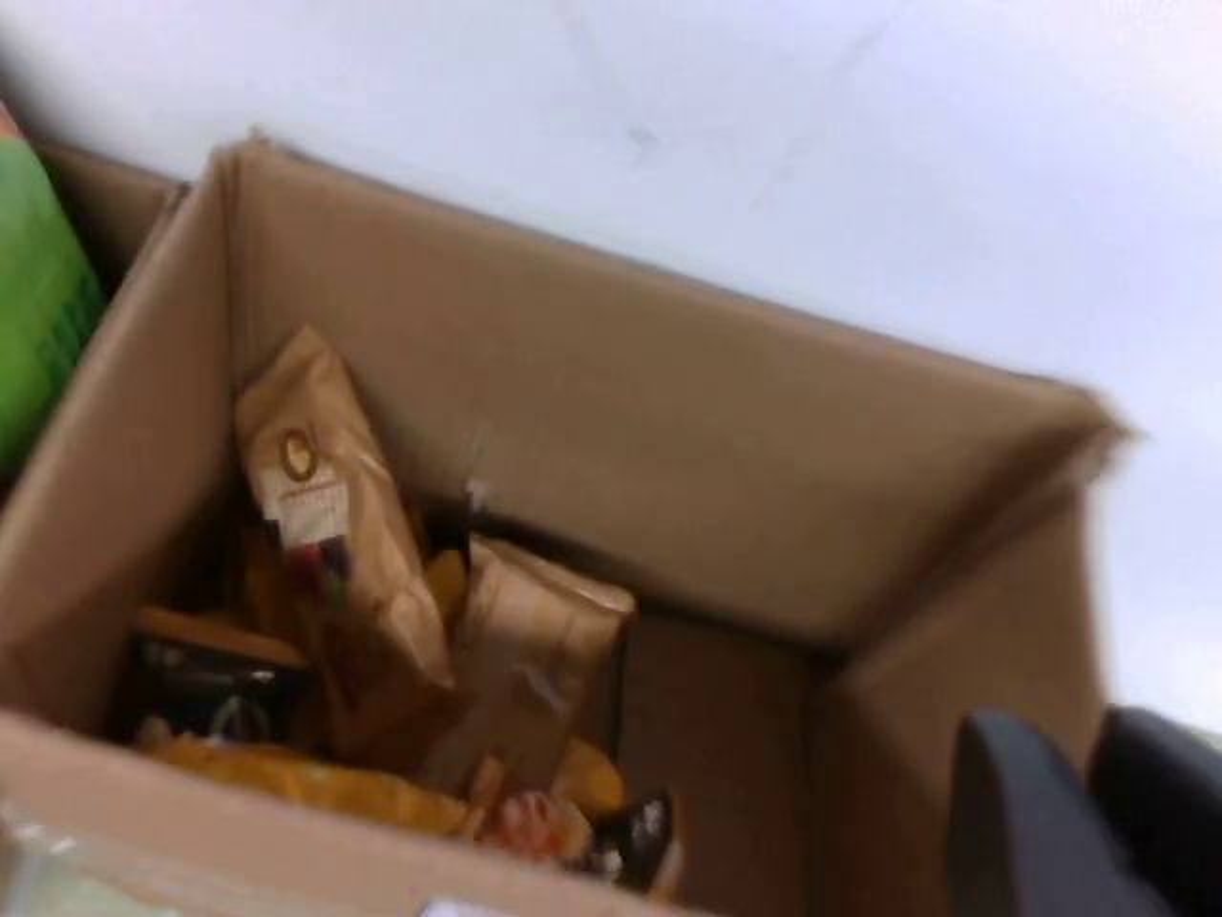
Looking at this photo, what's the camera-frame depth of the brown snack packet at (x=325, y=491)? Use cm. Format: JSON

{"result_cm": 41.7}

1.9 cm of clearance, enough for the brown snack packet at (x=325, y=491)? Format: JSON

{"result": false}

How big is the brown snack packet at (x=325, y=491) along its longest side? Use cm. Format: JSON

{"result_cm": 14.0}

